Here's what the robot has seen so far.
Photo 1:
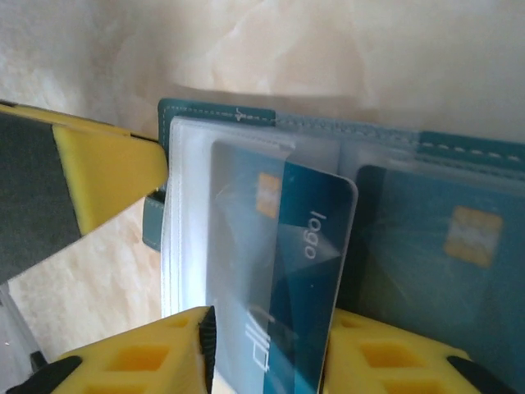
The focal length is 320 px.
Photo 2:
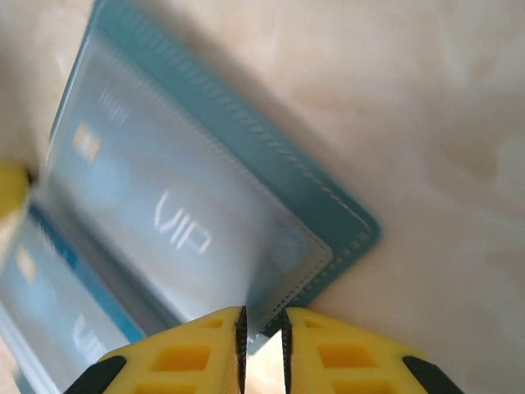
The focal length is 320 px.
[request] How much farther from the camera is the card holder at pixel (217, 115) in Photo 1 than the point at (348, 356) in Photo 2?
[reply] 1.6 inches.
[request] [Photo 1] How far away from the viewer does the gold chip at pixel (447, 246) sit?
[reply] About 2.8 inches.
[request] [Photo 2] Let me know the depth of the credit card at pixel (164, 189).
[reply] About 3.9 inches.
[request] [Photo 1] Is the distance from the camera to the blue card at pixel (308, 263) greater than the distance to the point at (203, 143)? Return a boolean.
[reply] False
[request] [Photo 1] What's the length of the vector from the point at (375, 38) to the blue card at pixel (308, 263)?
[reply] About 2.3 inches.
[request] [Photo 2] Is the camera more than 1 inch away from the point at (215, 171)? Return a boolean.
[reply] True
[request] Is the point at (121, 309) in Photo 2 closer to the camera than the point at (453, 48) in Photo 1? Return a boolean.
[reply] False
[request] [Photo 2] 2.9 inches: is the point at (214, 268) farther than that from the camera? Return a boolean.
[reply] True
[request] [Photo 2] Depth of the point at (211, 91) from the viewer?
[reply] About 3.5 inches.
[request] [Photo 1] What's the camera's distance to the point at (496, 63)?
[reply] About 2.5 inches.
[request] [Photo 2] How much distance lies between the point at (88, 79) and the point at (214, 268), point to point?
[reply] About 2.9 inches.
